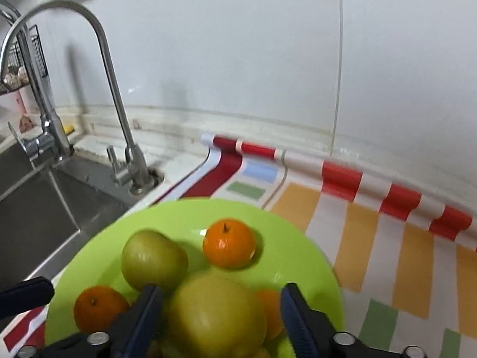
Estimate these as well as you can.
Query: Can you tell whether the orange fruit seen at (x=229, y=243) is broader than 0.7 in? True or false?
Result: True.
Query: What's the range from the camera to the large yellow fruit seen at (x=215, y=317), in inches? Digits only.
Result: 4.3
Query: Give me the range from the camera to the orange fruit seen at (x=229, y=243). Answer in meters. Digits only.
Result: 0.186
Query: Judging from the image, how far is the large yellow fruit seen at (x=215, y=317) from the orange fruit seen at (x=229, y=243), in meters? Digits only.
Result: 0.081
